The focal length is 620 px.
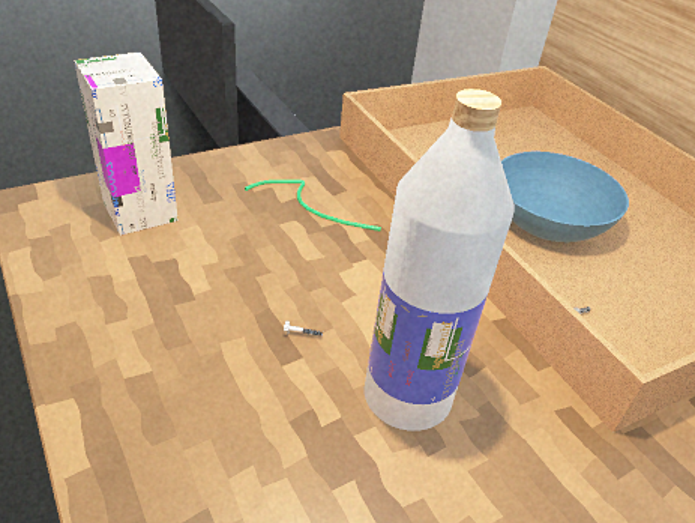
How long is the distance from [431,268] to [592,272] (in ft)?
1.338

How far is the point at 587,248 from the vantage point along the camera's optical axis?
31.91 inches

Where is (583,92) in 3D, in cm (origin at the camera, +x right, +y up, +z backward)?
(39.2, 28.0, -102.1)

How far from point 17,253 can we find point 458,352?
1.705 feet

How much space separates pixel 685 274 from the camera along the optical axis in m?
0.787

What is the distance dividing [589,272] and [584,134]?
0.364m

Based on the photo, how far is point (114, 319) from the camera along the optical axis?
648 mm

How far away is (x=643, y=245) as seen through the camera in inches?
32.55

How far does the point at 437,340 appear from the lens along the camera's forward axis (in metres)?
0.494

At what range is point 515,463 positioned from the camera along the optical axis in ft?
1.823

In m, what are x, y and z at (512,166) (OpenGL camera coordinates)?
(0.233, 0.134, -0.867)

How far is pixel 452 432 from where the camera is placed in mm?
576

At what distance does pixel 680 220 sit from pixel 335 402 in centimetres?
60.5

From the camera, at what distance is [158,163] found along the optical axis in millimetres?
721

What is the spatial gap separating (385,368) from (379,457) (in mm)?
82

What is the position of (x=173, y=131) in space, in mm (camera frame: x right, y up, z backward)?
(-627, 468, -2239)

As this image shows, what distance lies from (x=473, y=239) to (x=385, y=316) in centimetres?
11.7

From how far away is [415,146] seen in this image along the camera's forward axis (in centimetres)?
97.8
